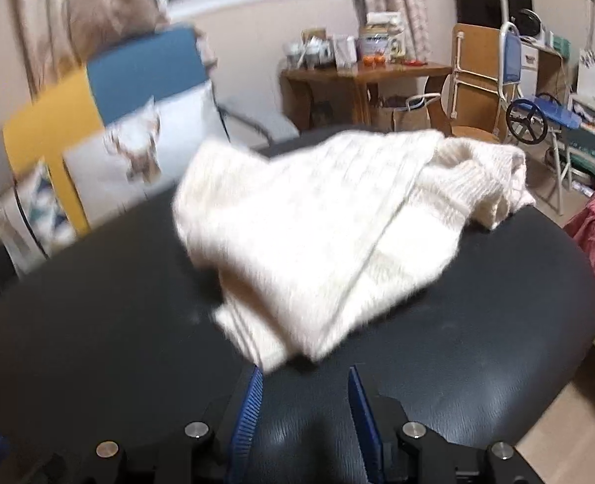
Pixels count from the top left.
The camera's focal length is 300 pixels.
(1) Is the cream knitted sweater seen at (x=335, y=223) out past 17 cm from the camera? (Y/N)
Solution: Y.
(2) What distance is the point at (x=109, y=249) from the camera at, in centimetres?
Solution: 40.2
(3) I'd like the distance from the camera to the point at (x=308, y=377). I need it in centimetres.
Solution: 20.6
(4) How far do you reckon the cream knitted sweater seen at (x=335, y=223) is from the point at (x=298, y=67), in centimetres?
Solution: 119.3
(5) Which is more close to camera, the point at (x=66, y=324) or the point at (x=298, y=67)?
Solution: point at (x=66, y=324)
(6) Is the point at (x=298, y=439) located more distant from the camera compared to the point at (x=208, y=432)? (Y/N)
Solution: Y.
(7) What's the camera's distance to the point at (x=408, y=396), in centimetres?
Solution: 17.7
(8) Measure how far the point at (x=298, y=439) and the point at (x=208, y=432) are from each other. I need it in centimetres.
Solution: 13.0
